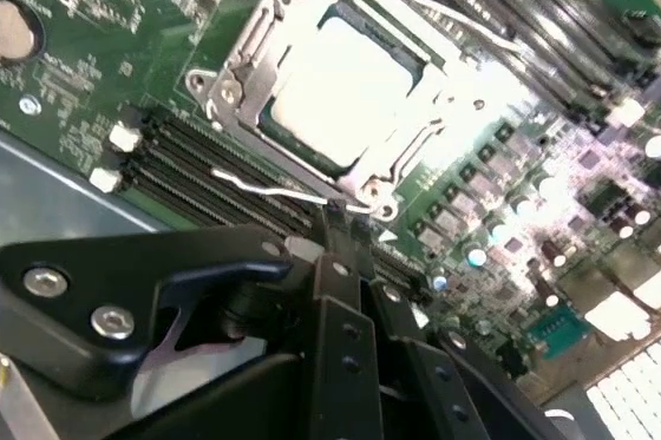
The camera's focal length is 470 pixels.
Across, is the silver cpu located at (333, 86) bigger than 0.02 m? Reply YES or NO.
YES.

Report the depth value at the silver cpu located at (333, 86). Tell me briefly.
About 0.172 m.

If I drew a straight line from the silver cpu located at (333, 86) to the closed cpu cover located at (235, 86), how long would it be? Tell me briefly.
About 0.037 m.

